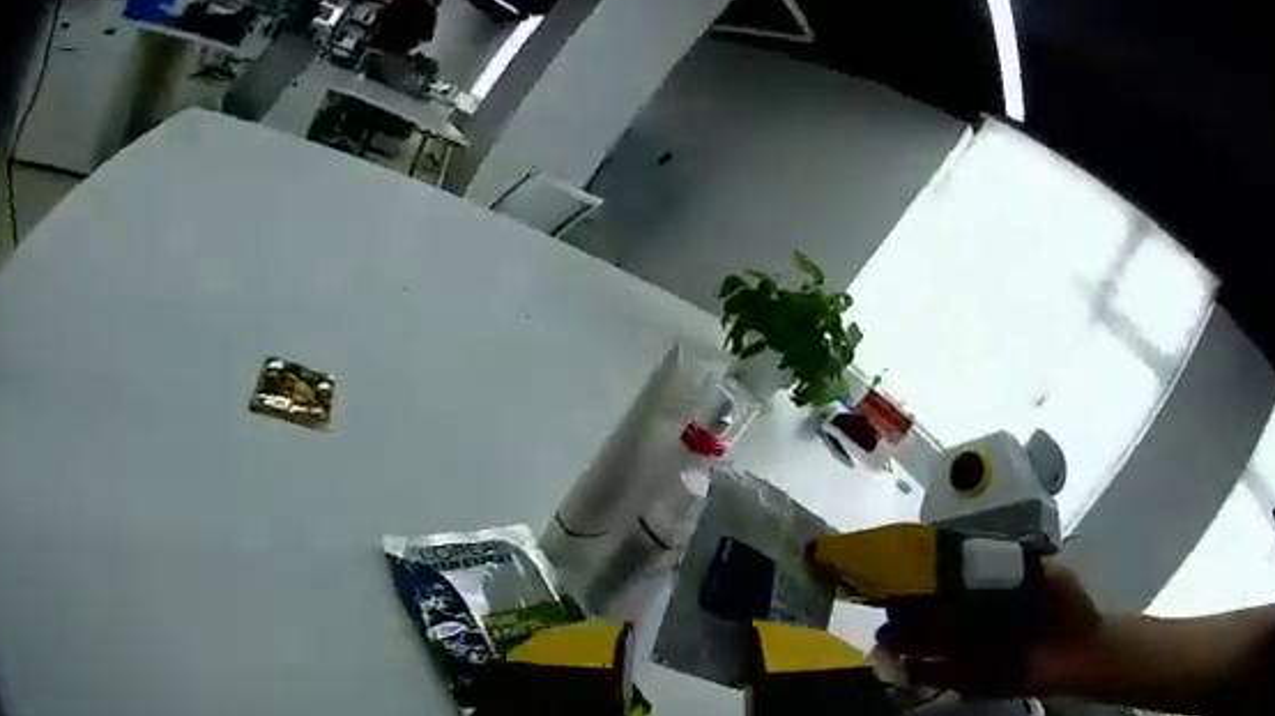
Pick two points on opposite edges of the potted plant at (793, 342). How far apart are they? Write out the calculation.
Physical size ≈ 33.0 cm
Endpoints: (772, 274), (812, 404)
Size in pixels = √((812 − 772)² + (404 − 274)²) = 136 px
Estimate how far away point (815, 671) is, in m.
0.08
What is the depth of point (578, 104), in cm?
249.4
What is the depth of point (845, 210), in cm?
263.4
